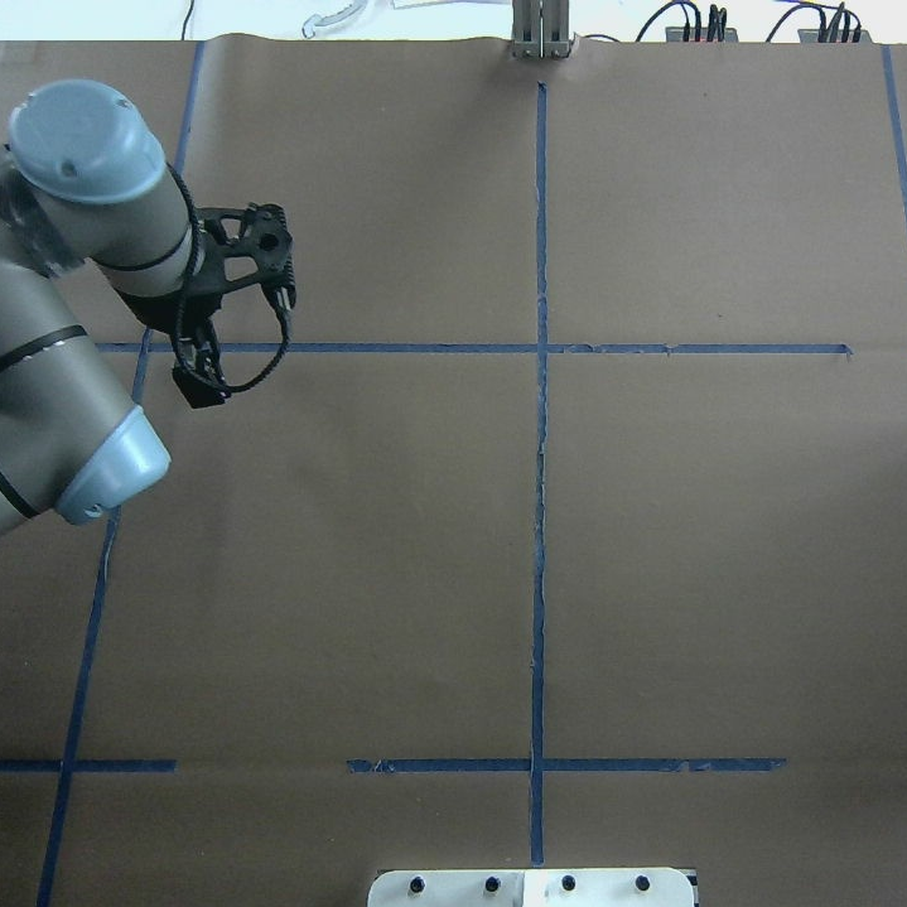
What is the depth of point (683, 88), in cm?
102.2
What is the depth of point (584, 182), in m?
0.973
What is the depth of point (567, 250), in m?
0.939
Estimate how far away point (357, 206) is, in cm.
95.7
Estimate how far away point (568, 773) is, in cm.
75.7
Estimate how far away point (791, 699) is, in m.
0.781
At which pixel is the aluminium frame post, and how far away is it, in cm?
(539, 28), 99.0 cm
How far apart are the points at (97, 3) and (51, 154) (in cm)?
88.2
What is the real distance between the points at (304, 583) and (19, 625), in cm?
25.4
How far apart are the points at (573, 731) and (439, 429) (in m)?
0.311
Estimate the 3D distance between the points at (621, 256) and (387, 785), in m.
0.566
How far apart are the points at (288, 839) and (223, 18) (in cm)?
104.2
